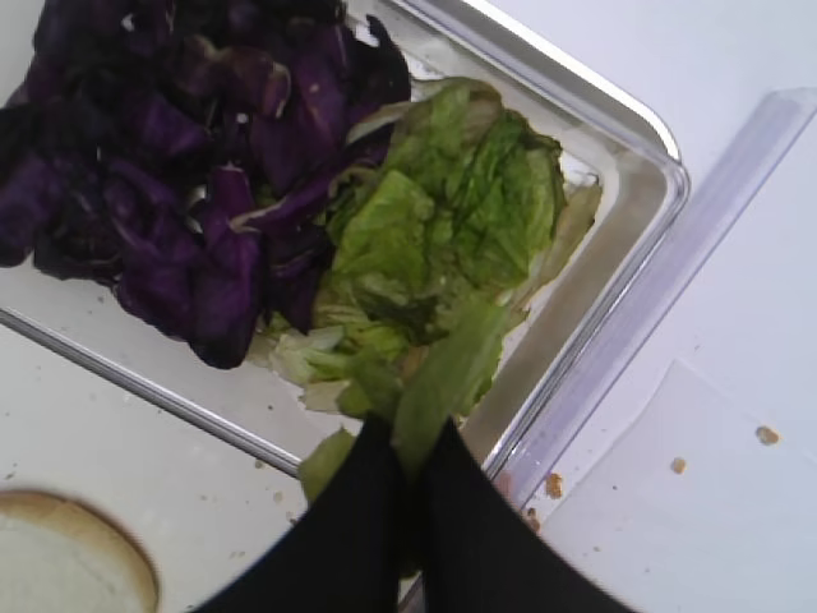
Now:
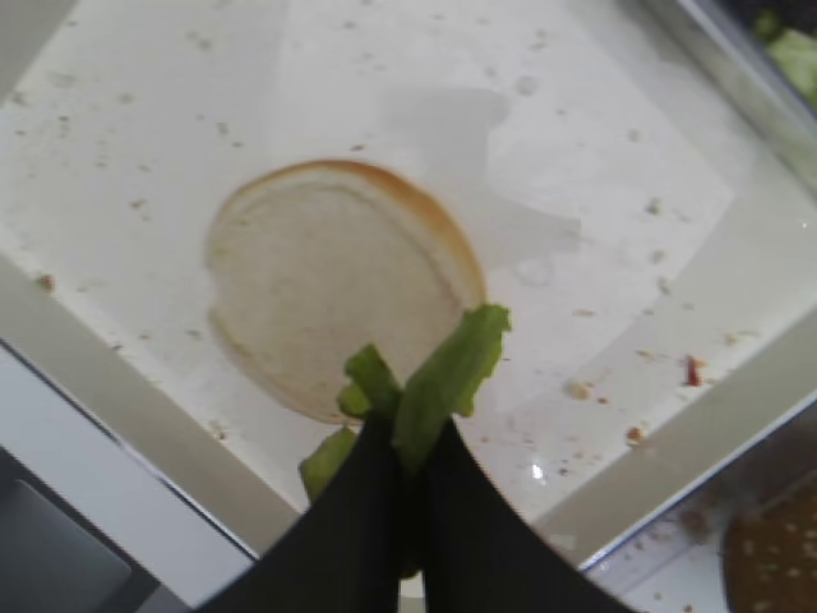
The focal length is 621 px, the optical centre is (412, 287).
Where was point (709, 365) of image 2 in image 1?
hidden
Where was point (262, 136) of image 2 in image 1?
out of view
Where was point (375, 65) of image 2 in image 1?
out of view
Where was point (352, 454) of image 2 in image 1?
on the gripper
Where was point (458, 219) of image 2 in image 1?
[104, 511]
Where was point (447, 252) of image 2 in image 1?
[90, 551]
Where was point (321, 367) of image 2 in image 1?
out of view
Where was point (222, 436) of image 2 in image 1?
out of view
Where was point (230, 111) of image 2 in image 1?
out of view
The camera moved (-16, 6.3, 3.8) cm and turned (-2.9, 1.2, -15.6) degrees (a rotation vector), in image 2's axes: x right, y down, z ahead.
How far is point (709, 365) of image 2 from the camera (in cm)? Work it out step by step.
Same point in image 1: hidden, so can't triangulate
Estimated depth ~ 22.1 cm
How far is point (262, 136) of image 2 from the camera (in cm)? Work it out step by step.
Same point in image 1: out of view, so can't triangulate
Estimated depth ~ 20.7 cm
